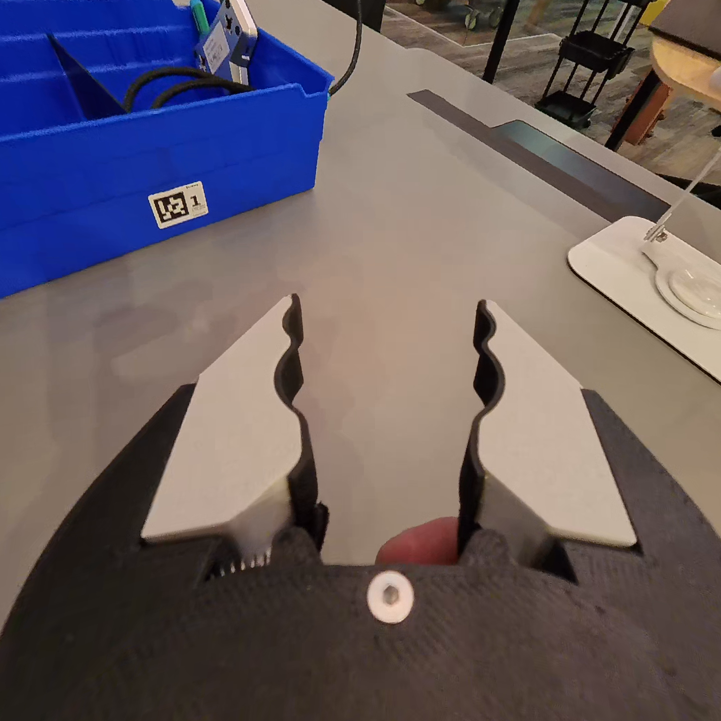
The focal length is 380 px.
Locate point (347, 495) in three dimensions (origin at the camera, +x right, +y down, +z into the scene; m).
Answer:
(-0.006, 0.076, 0.224)

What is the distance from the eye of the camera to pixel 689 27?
237 millimetres

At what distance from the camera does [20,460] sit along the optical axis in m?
0.219

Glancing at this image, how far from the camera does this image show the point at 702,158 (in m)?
2.141

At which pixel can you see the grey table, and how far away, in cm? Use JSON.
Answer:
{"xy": [426, 198], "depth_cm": 39.4}

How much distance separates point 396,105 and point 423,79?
4.88 inches

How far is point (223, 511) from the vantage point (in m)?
0.067

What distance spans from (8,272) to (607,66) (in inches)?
98.83

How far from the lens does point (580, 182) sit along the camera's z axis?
1.485 ft

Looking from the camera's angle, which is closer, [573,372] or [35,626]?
[35,626]

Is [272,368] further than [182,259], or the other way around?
[182,259]

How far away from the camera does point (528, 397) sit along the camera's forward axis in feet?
0.281

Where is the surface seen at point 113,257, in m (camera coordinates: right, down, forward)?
(-0.186, -0.080, 0.300)

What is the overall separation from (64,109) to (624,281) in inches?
21.99

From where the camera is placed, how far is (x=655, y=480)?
6.7 centimetres

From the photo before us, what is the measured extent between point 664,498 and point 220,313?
10.85 inches

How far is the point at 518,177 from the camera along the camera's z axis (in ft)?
1.453

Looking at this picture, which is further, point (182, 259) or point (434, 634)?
point (182, 259)

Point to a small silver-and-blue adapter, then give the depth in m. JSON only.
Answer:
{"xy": [228, 37], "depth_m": 0.336}
